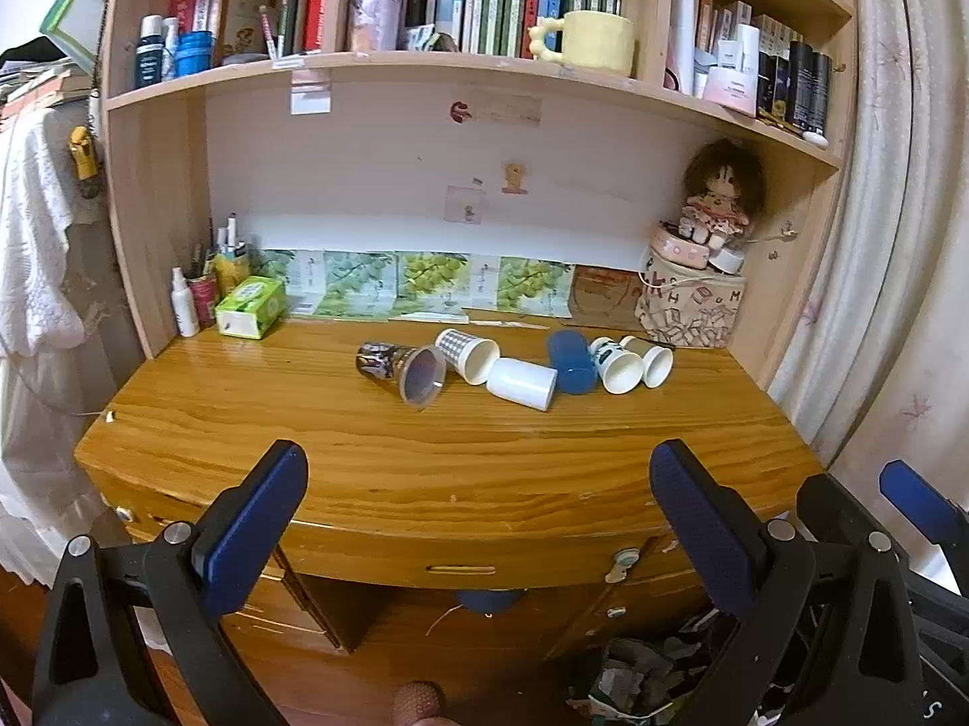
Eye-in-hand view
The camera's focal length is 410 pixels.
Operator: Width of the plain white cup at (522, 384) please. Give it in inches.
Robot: About 2.3in
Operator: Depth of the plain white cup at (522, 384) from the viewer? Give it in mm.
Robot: About 553mm
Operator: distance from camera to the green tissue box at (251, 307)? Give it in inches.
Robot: About 25.1in
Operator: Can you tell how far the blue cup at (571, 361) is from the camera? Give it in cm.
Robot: About 60.4cm
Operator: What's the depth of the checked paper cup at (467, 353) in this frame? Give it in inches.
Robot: About 22.8in
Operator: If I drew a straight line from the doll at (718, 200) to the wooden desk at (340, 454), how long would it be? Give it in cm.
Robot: About 77.3cm
